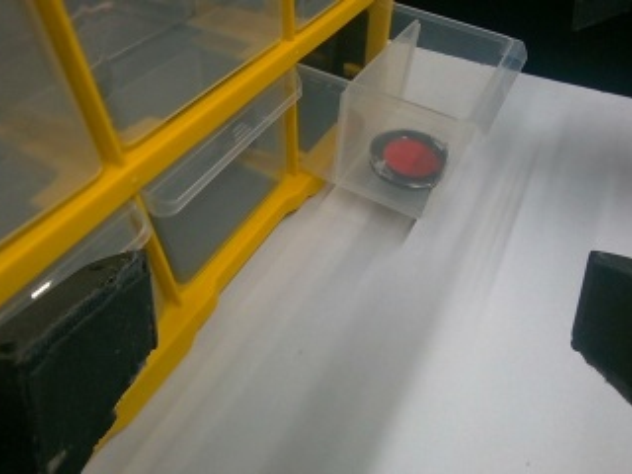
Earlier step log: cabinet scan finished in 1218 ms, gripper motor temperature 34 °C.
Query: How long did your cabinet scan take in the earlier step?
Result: 1218 ms
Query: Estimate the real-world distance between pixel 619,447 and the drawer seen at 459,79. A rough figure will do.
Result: About 25 cm apart.
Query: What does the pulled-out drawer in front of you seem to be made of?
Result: It seems to be made of clear plastic.
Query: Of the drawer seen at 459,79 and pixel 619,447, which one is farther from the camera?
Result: The drawer seen at 459,79 sits farther back.
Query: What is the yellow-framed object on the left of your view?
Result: A small-parts drawer cabinet
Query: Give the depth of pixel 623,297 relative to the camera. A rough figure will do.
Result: About 7 cm from the camera.
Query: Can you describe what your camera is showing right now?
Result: A yellow-framed cabinet with clear drawers stands on a white surface, with one drawer pulled out holding a round red object with a dark rim, and two dark gripper fingers at the sides of the view.
